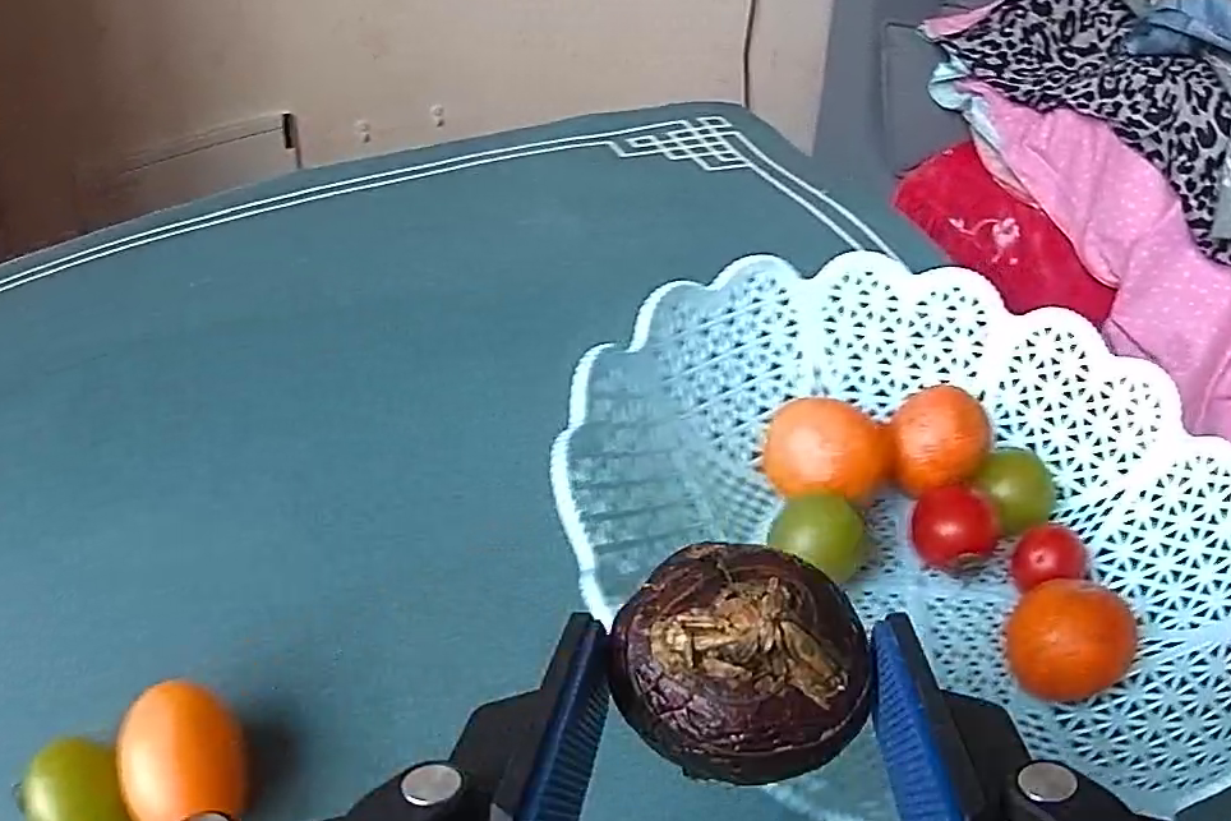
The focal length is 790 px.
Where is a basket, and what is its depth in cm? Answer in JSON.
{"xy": [1190, 498], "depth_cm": 23.7}
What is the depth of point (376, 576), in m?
0.227
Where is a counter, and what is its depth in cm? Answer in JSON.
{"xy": [233, 473], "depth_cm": 24.5}
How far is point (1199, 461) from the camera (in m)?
0.238
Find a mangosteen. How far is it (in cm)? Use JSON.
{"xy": [737, 658], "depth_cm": 10.8}
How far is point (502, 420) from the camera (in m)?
0.284
